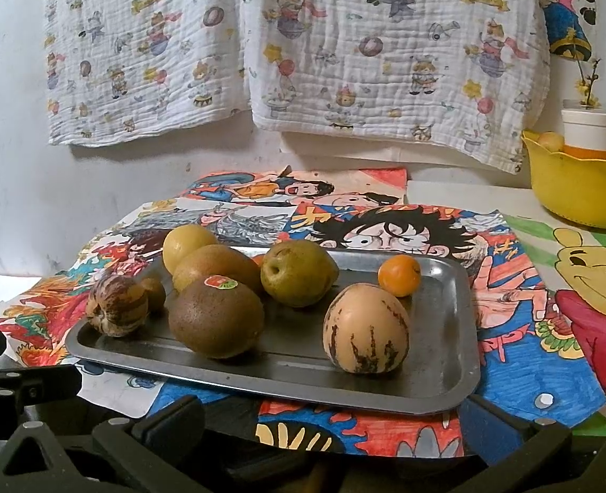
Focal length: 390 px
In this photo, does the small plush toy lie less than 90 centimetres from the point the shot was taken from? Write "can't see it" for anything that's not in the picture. can't see it
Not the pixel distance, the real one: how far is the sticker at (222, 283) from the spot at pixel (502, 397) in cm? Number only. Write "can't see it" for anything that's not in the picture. 18.4
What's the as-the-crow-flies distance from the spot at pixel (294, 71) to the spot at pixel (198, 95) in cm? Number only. 17.8
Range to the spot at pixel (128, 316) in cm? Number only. 27.6
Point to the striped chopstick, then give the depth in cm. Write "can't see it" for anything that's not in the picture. can't see it
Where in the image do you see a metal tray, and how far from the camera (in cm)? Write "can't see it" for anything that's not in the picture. (439, 378), 22.0 centimetres
